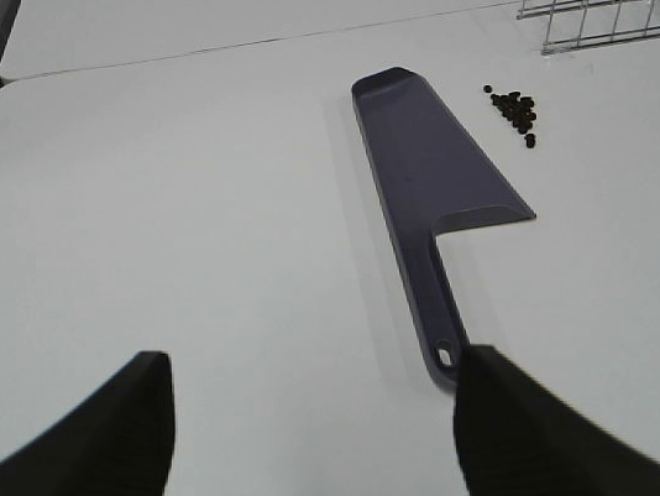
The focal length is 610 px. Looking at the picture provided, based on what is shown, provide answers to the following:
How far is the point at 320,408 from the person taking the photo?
1.234 feet

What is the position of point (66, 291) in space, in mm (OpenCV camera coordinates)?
(-192, 31, 442)

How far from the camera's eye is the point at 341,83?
57.8cm

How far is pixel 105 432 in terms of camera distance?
3.40 inches

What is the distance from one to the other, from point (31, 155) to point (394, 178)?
0.322 meters

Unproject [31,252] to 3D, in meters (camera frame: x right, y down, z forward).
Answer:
(-0.230, 0.004, 0.466)

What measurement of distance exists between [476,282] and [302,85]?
26.6 centimetres

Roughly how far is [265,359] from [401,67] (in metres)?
0.325

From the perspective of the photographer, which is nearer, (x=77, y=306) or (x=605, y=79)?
(x=77, y=306)

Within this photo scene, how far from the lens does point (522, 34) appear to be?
61.0 centimetres

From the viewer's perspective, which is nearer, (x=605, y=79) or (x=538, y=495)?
(x=538, y=495)

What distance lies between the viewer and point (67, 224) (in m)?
0.482

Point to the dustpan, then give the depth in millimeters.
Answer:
[430,184], 485 millimeters

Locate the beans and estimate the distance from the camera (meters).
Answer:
(516, 110), 0.534 meters

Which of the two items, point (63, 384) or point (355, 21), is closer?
point (63, 384)

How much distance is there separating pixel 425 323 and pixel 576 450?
326mm

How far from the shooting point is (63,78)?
0.607 m

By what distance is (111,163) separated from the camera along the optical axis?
0.524 metres

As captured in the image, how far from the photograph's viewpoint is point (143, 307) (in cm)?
43.0
